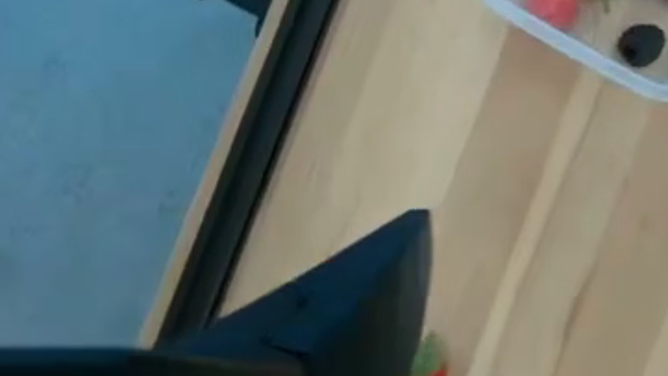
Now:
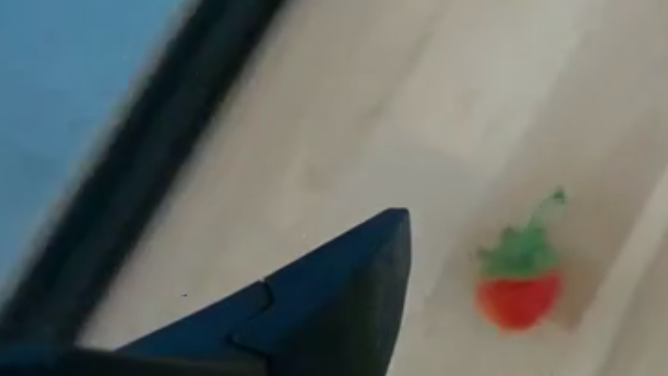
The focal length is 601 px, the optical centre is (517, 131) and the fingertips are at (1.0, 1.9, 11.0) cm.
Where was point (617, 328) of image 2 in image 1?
out of view
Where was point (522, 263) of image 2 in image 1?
[421, 371]
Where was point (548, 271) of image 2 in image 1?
[438, 369]
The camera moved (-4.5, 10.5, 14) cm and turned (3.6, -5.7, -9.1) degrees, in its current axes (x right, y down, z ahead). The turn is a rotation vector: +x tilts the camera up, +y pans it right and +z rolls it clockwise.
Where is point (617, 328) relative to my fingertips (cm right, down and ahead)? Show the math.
Same point in image 1: out of view, so can't triangulate
Estimated depth ≈ 19.7 cm
Right of the camera = (x - centre x) * depth / focal length = (617 - 517) * 19.7 / 601 = 3.3 cm
Down from the camera = (y - centre y) * depth / focal length = (328 - 131) * 19.7 / 601 = 6.5 cm
Offset = (right, down, depth) - fingertips = (3.3, 6.5, 19.7) - (1.0, 1.9, 11.0) = (2.3, 4.6, 8.7) cm
Would closing now pinch that exact spot? no
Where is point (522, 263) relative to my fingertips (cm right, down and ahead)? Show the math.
Same point in image 1: (421, 371)
Lens distortion: small
Corrected for the turn = (421, 371) rotated by (-3.6, 5.7, 9.1) degrees = (440, 398)
Shift in y = 398 - 263 = 135 px
Pixels from centre = 398 - 131 = 267 px
Depth = (focal length * move down - pixels from centre * move ahead) / shift = (601 * 10.5 - 267 * 14) / 135 = (6310.5 - 3738) / 135 = 2572.5 / 135 = 19.1 cm
Right of the camera = (x - centre x) * depth / focal length = (522 - 517) * 19.1 / 601 = 0.2 cm
Down from the camera = (y - centre y) * depth / focal length = (263 - 131) * 19.1 / 601 = 4.2 cm
Offset = (right, down, depth) - fingertips = (0.2, 4.2, 19.1) - (1.0, 1.9, 11.0) = (-0.8, 2.3, 8.1) cm
Would closing now pinch that exact spot? no
